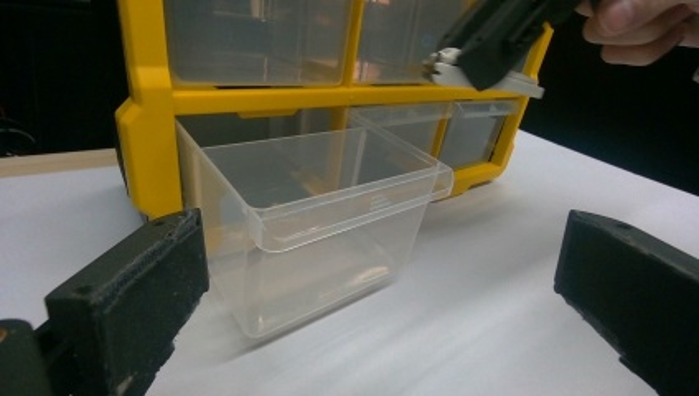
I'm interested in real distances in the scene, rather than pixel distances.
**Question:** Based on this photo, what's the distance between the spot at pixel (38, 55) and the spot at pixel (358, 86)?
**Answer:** 1.71 metres

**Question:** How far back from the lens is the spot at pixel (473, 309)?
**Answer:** 0.25 metres

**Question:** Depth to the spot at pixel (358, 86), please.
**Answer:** 0.27 metres

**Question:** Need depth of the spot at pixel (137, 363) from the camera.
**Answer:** 0.06 metres

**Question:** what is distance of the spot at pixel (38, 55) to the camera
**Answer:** 1.37 metres

